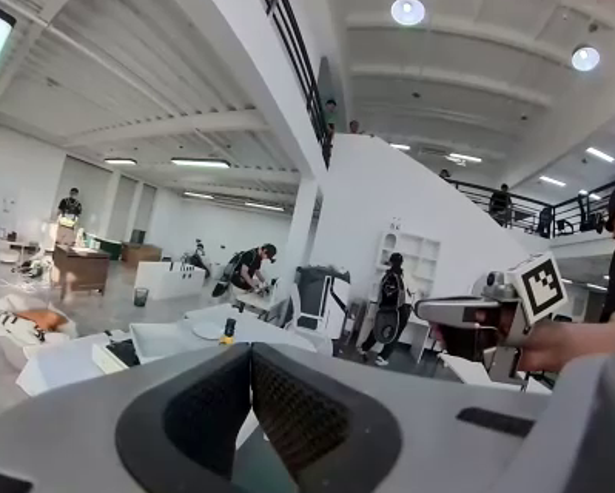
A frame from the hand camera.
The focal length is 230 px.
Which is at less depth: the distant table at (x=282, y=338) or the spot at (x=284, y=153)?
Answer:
distant table at (x=282, y=338)
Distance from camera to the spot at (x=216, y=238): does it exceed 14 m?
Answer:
Nope
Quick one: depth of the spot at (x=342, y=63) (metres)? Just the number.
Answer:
4.41
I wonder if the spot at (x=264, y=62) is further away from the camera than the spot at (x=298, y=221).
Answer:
Nope
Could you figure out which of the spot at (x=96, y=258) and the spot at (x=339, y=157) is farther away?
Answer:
spot at (x=339, y=157)
